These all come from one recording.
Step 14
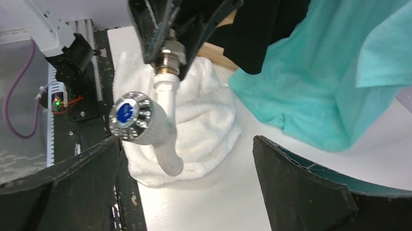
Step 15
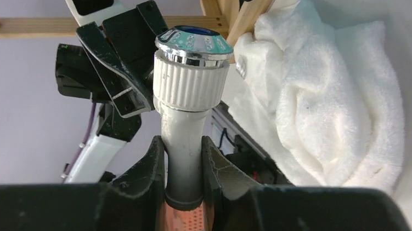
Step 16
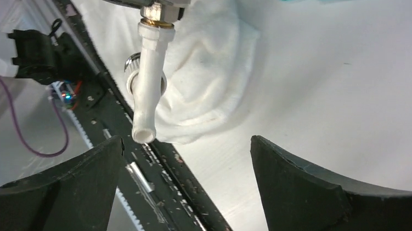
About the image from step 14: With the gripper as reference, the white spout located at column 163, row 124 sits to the left.
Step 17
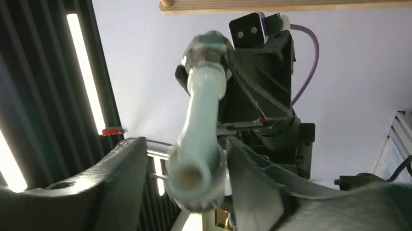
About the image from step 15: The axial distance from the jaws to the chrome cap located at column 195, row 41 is 0.4 in.
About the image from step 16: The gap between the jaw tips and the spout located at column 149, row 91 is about 2.3 in.
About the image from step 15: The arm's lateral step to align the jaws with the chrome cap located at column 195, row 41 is 0.2 in to the right.
